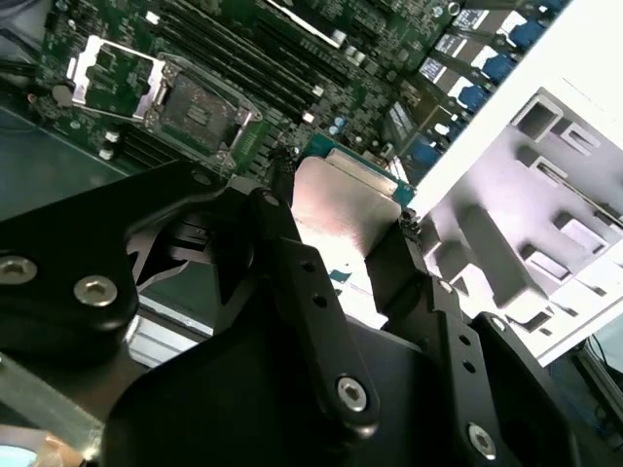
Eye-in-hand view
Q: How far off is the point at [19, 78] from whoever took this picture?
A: That's 36.5 cm.
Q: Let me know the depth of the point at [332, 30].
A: The camera is 25.3 cm from the point at [332, 30].
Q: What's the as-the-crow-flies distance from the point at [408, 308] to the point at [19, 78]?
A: 42.8 cm
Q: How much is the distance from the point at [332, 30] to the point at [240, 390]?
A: Roughly 24.9 cm.
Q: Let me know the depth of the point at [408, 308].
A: Close to 12.2 cm.
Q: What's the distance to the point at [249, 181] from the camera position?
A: It's roughly 12.4 cm from the lens.
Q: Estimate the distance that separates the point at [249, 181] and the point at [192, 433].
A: Somewhere around 8.3 cm.
